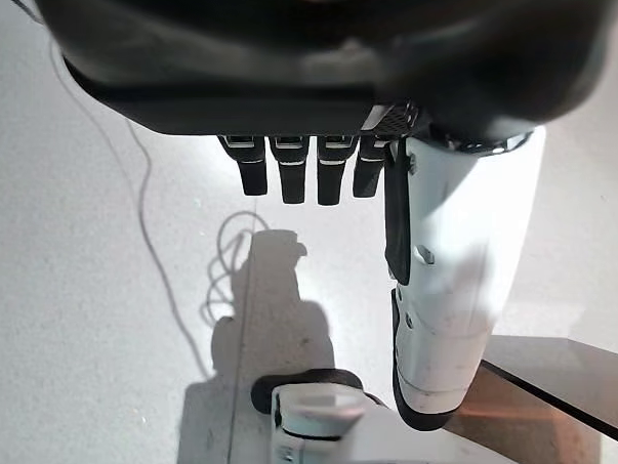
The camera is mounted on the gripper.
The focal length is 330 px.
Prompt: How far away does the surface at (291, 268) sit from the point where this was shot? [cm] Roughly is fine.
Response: I'd say 57 cm.

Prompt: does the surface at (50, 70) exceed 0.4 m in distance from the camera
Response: yes

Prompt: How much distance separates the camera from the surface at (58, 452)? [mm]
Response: Around 486 mm.

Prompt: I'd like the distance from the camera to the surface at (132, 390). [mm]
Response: 509 mm.

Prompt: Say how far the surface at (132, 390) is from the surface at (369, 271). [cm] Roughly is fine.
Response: roughly 41 cm

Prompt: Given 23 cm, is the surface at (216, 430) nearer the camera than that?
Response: no

